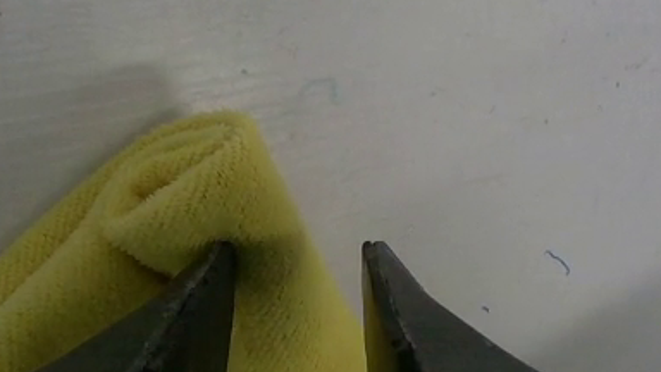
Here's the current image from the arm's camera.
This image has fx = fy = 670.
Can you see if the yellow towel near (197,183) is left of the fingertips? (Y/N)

Y

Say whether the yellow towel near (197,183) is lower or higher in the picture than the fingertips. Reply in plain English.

In the picture, the yellow towel near (197,183) appears higher than the fingertips.

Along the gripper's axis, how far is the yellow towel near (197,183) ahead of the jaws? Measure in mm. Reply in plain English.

8 mm along the approach axis.

